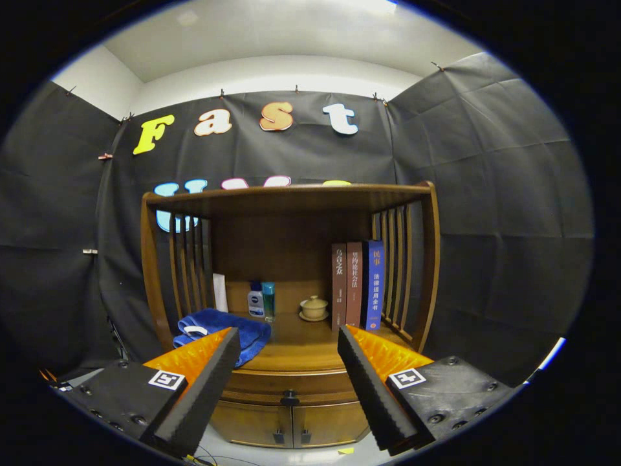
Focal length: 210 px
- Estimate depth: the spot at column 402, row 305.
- 43.4 cm
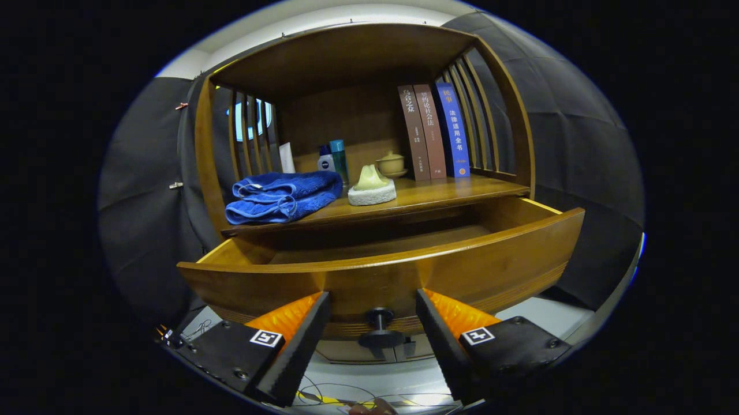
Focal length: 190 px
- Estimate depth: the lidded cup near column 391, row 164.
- 45.4 cm
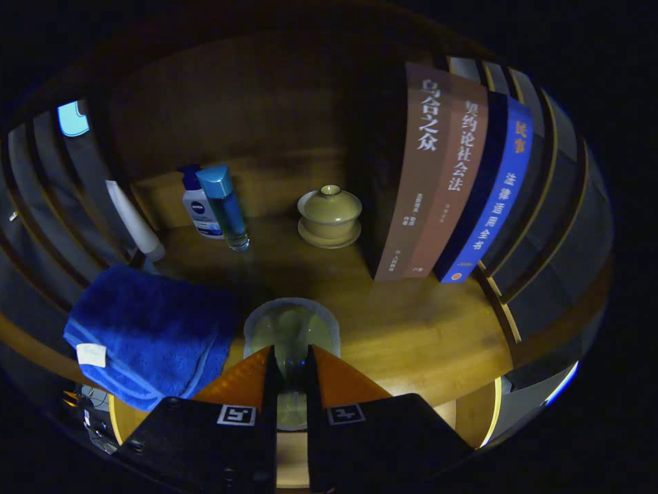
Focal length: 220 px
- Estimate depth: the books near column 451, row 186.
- 16.8 cm
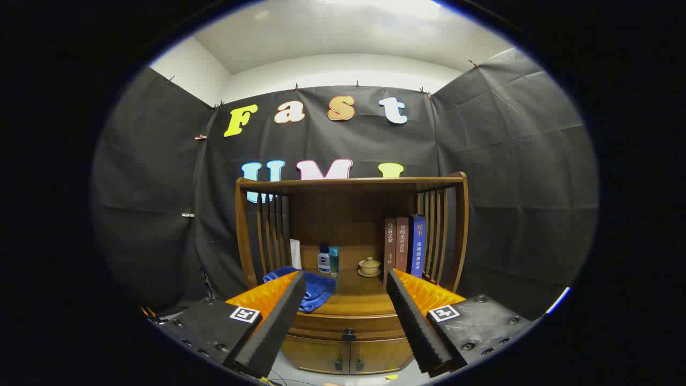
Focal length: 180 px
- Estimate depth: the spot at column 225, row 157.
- 105.7 cm
